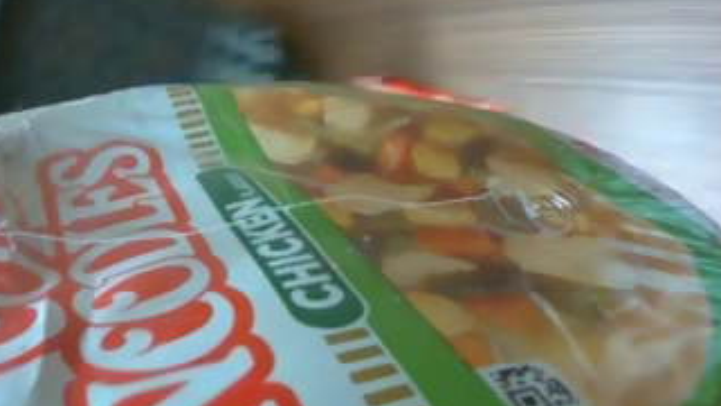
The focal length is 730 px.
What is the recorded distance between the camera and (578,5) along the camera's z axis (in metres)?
0.441

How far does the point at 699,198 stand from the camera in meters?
0.347

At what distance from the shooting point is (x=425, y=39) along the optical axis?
56.4cm

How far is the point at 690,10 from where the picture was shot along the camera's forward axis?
37.6 cm

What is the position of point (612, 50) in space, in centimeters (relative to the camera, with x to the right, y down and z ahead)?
(13.8, -8.4, 41.2)

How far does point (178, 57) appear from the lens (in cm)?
58.5

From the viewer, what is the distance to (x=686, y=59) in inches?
14.62

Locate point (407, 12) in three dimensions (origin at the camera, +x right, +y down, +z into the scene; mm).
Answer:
(37, -154, 591)

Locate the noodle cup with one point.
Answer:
(333, 353)

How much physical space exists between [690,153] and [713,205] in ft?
0.096

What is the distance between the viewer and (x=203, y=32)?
0.593m

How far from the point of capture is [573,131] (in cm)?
42.0
